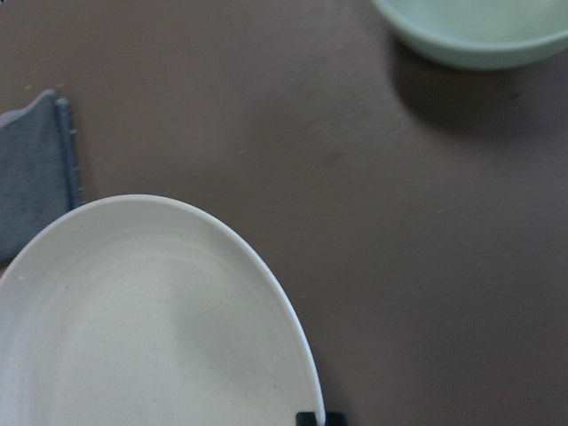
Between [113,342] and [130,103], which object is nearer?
[113,342]

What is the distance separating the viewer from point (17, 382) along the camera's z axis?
218 millimetres

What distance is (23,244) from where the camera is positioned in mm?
315

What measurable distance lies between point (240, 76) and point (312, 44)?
5.6 centimetres

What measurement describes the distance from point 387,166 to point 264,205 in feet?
0.269

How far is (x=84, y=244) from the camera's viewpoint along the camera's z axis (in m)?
0.210

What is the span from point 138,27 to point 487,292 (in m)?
0.320

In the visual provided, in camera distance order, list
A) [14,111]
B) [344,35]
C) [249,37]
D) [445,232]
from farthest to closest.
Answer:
1. [14,111]
2. [249,37]
3. [344,35]
4. [445,232]

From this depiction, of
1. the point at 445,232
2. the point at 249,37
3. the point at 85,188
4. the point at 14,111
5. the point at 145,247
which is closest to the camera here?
the point at 145,247

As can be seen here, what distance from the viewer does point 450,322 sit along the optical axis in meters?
0.221

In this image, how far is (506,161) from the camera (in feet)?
0.748

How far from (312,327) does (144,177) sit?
0.164m

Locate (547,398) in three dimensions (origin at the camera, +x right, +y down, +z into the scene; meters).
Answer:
(0.129, 0.092, 0.201)

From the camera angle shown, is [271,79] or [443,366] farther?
[271,79]

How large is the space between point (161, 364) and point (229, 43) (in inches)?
8.79

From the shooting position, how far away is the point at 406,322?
0.749ft

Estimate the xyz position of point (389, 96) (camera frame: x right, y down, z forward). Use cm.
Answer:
(6.5, -7.2, 25.6)

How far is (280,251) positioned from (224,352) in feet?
0.267

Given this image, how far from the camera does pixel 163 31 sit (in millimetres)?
324

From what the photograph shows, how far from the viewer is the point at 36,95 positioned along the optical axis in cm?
35.6

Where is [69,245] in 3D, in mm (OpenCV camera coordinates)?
(-110, 17, 209)

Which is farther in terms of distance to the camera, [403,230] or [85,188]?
[85,188]

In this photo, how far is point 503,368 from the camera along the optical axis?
0.210 m
